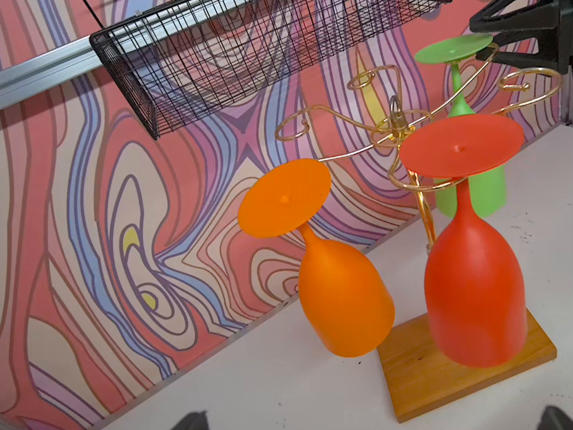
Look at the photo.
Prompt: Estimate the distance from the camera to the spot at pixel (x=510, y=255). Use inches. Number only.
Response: 9.4

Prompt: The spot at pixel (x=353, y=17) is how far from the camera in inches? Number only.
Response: 22.7

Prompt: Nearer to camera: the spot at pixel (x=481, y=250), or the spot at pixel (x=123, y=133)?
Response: spot at pixel (x=481, y=250)

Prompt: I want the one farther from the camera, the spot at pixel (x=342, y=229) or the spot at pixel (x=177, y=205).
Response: spot at pixel (x=342, y=229)

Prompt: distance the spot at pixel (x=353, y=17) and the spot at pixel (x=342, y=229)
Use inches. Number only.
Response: 13.7

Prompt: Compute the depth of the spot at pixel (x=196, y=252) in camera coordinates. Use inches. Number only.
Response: 25.5

